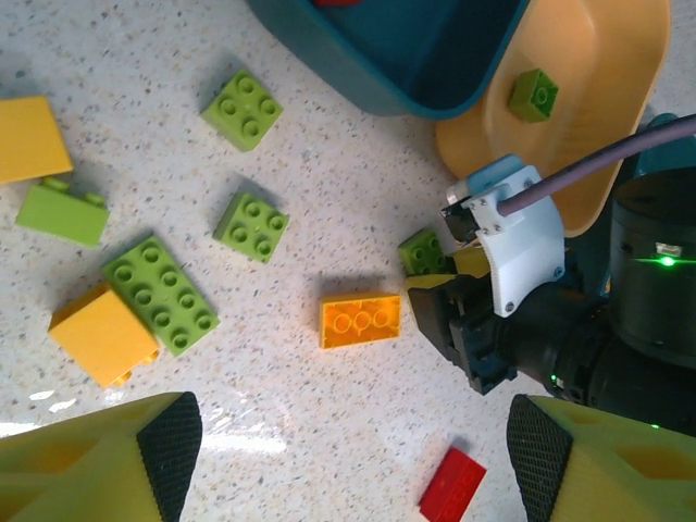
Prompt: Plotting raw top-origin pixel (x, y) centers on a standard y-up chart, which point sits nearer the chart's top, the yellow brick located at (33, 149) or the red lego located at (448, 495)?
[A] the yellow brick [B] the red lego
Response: B

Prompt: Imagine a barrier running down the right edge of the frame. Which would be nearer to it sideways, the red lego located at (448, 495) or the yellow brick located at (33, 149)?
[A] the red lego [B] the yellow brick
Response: A

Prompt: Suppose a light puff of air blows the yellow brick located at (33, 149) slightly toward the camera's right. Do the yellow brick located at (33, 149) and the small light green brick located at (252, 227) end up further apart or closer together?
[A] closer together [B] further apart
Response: A

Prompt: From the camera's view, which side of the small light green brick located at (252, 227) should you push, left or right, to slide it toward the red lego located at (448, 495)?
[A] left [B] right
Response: A

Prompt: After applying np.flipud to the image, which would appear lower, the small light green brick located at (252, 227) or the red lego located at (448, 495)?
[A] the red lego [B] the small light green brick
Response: B

